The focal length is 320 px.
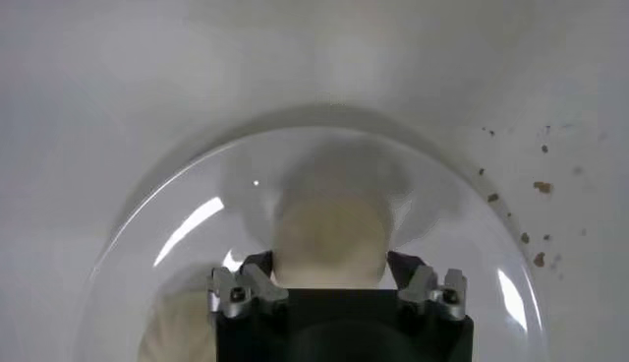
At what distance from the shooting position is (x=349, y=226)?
0.776 feet

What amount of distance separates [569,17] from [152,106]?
12.94 inches

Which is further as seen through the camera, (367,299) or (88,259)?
(88,259)

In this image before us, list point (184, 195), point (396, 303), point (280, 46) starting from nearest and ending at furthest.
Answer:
point (396, 303)
point (184, 195)
point (280, 46)

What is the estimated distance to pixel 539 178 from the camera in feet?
0.815

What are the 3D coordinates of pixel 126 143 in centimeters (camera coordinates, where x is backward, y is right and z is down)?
(-23.7, -14.2, -2.9)

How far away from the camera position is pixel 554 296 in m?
0.248

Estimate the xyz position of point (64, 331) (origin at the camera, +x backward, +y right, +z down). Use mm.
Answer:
(-233, -185, 109)

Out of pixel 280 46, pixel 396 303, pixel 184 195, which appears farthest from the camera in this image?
pixel 280 46

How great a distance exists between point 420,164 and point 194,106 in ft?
0.557

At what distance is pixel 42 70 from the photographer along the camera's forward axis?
0.773ft

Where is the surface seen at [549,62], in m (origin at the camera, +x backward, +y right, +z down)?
(-0.250, 0.182, -0.094)

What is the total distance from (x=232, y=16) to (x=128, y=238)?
0.577 feet

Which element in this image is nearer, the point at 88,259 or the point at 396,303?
the point at 396,303

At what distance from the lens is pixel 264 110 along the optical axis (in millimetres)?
241

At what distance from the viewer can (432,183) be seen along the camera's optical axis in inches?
8.87

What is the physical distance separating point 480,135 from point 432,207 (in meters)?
0.071

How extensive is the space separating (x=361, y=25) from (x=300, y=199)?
0.140 meters

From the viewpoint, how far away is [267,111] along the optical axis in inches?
9.49

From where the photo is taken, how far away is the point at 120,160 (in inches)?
9.30

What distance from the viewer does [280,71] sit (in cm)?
24.2

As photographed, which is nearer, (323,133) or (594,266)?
(323,133)

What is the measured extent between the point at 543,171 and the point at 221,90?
0.256 m
